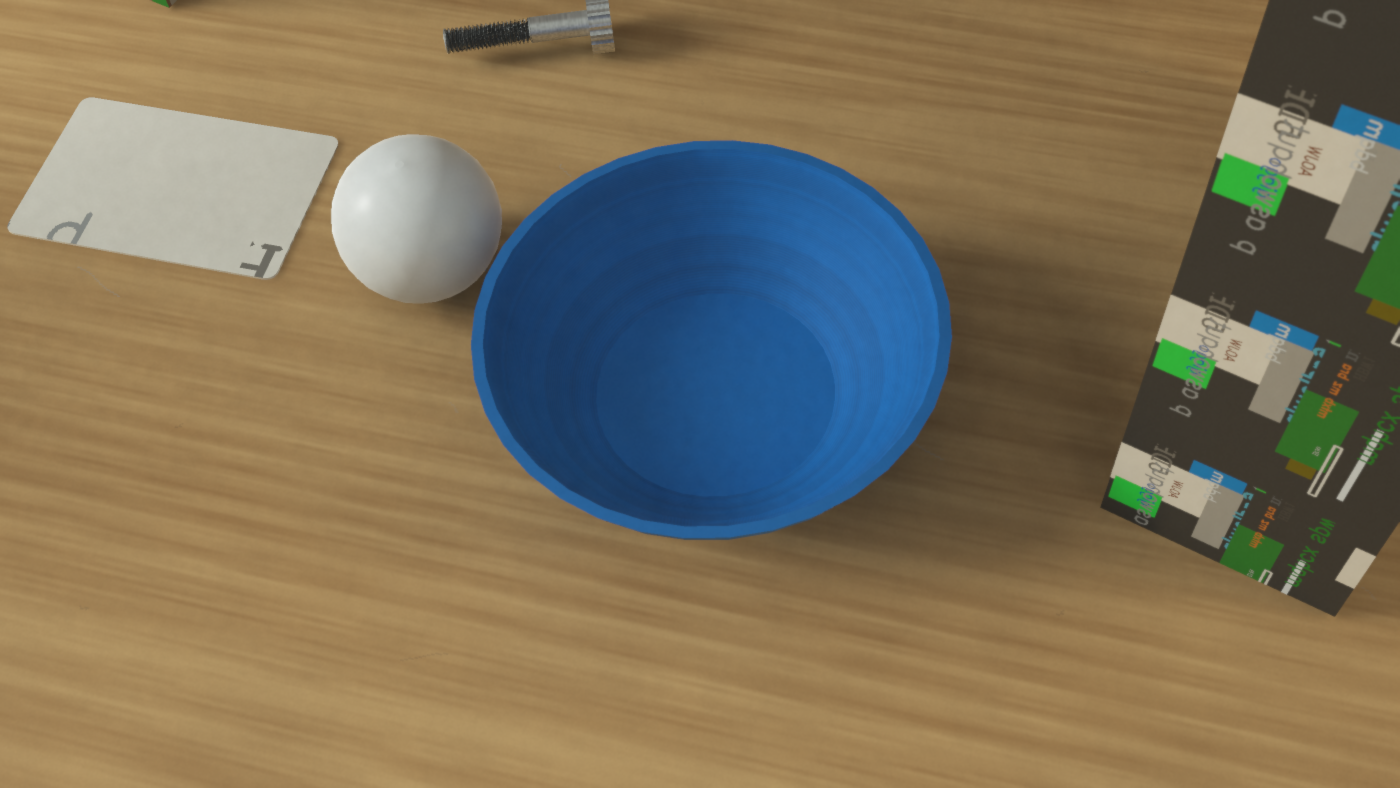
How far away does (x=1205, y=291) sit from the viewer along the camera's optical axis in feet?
1.05

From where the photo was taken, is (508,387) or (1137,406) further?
(508,387)

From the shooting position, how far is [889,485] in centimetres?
41.2

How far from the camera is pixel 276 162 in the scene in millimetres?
480

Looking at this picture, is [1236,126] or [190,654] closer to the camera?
[1236,126]

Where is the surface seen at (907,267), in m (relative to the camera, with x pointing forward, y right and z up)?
(0.411, 0.053, 0.032)

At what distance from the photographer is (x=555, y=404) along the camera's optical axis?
41.5 centimetres

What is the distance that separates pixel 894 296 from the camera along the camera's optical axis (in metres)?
0.41

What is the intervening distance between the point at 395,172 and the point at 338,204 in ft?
0.06

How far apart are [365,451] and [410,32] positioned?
15.3cm

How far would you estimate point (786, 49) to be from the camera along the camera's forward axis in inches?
19.45

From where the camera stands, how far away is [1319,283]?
301mm

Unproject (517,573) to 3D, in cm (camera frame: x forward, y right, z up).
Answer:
(40.4, -4.6, -4.5)

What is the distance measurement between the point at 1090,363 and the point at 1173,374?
8.2 centimetres

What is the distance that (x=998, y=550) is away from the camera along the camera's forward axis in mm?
400

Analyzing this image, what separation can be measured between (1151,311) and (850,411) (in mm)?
90

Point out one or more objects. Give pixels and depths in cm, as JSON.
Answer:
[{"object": "card", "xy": [176, 187], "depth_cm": 47.7}, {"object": "bowl", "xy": [711, 339], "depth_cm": 43.4}]

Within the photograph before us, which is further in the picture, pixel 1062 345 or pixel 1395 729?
pixel 1062 345
